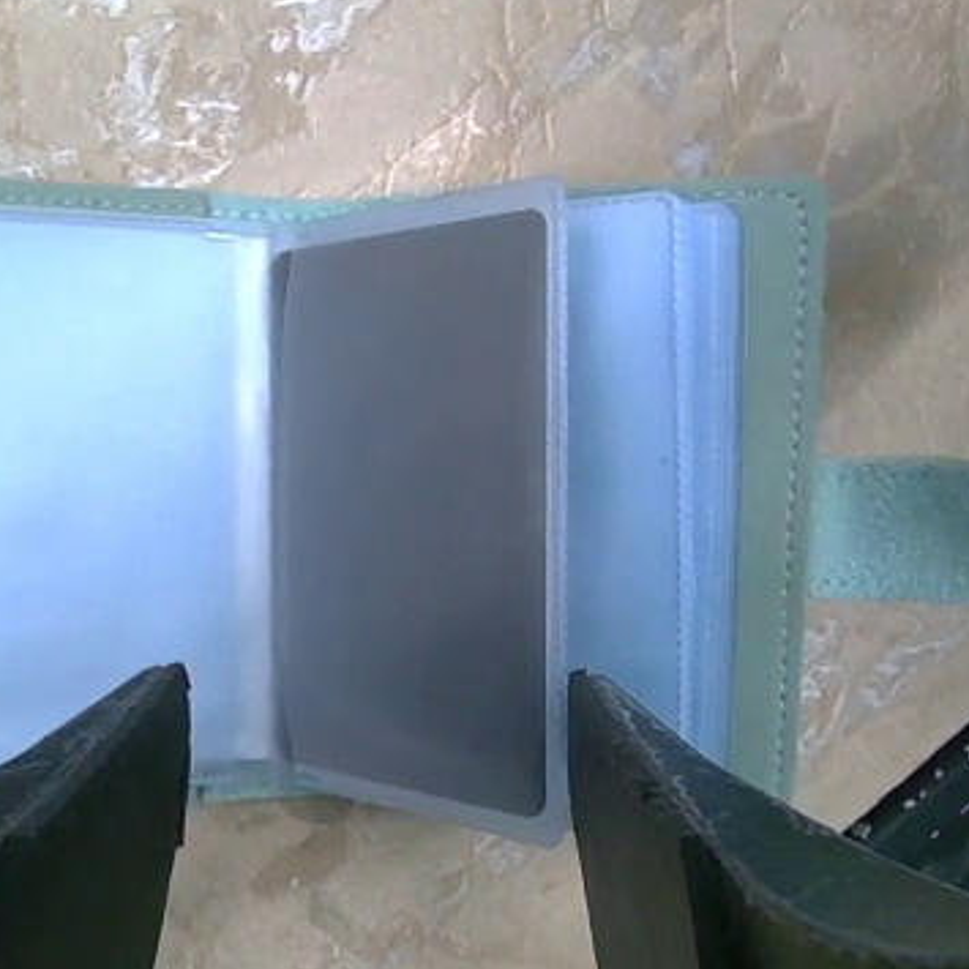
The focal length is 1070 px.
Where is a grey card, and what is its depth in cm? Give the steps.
Position in the image: (416, 500)
Opposite edges: (417, 200), (417, 809)
Size in pixels = 809 - 200 = 609 px
True size ≈ 9.1 cm
Distance = focal length × true size / size in pixels = 1070 × 9.1 / 609 = 16.0 cm
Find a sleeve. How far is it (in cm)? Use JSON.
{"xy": [555, 536], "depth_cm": 14.1}
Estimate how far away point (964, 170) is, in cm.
20.2
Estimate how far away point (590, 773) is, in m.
0.13
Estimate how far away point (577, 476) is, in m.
0.16
